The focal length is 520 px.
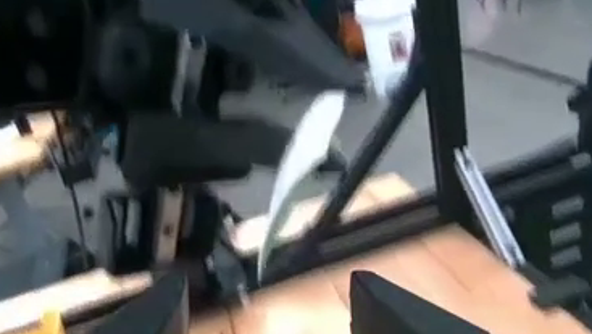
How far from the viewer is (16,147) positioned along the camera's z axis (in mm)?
1801

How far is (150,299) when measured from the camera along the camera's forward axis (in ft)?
0.283

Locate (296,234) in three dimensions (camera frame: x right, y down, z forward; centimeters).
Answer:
(-0.3, 10.0, 76.8)

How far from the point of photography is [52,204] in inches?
121.51

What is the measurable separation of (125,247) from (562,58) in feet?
12.579

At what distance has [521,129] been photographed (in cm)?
284.7

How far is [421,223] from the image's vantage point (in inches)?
28.99

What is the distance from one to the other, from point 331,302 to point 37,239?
2.007 m

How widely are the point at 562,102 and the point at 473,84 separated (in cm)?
61.3

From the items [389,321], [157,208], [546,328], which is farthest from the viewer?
[546,328]

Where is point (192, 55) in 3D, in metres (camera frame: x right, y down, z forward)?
(-0.039, -0.041, 0.196)

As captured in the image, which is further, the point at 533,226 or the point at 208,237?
the point at 533,226

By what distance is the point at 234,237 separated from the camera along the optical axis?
0.796 meters

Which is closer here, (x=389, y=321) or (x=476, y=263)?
(x=389, y=321)

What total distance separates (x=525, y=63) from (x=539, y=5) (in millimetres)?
1418

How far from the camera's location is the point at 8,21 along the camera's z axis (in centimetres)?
16.1

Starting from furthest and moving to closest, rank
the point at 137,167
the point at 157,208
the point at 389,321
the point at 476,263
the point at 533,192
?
the point at 533,192 → the point at 476,263 → the point at 157,208 → the point at 137,167 → the point at 389,321

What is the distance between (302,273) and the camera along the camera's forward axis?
701 millimetres

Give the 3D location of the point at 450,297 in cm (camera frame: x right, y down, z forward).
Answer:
(17.3, 15.0, 61.1)

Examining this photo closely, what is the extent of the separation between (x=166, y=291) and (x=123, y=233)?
13.2 cm

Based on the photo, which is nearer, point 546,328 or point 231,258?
point 546,328

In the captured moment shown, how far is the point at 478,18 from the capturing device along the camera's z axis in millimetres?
4796

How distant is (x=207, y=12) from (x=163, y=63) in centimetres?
3.9
